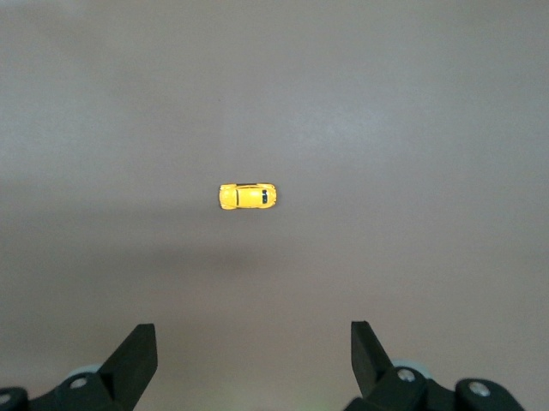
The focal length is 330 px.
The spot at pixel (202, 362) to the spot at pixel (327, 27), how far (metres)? 0.692 m
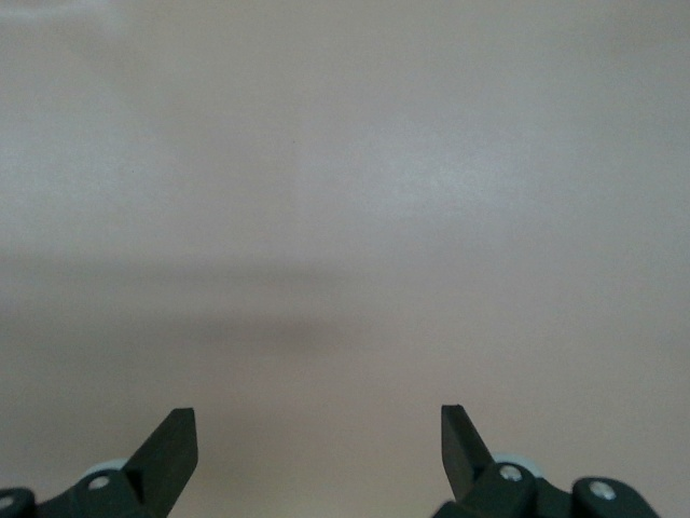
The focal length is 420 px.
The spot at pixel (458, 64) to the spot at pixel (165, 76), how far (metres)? 0.422 m
